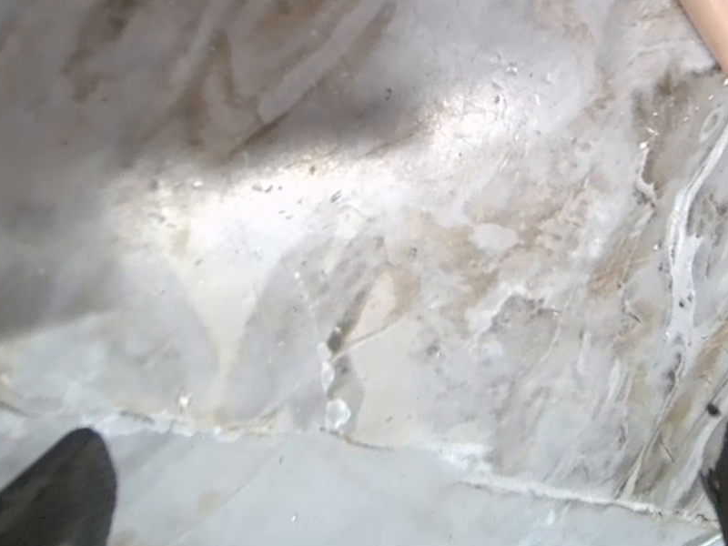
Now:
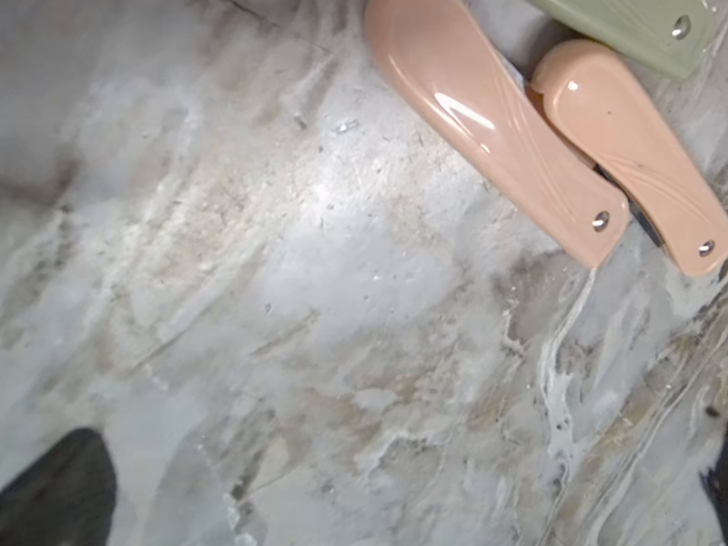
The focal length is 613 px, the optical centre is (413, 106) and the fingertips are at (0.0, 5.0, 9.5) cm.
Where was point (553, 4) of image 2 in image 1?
out of view
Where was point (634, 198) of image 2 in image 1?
out of view
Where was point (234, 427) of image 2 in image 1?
[337, 253]
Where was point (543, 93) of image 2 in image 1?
out of view
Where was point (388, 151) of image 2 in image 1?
out of view
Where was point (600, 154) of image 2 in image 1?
out of view
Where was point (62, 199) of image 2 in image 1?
out of view
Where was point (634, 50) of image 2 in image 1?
out of view
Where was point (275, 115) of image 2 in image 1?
out of view
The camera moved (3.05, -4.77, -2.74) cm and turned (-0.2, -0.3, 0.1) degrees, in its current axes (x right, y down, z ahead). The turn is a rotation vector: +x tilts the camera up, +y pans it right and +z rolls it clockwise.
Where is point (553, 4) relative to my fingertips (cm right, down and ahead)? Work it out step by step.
Match in image 1: out of view, so can't triangulate
Depth by eye ~ 13.7 cm
Right of the camera ~ 3.1 cm
Down from the camera ~ -2.1 cm
Offset = (right, down, depth) - fingertips = (3.1, -2.1, 13.7) - (0.0, 5.0, 9.5) = (3.1, -7.1, 4.2) cm
Would the fingertips close on that exact spot? no
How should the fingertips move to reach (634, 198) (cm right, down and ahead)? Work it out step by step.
Match in image 1: out of view, so can't triangulate
Depth by eye ~ 17.1 cm
Right of the camera ~ 6.2 cm
Down from the camera ~ 2.4 cm
Offset = (right, down, depth) - fingertips = (6.2, 2.4, 17.1) - (0.0, 5.0, 9.5) = (6.2, -2.6, 7.6) cm
Would the fingertips close on that exact spot? no
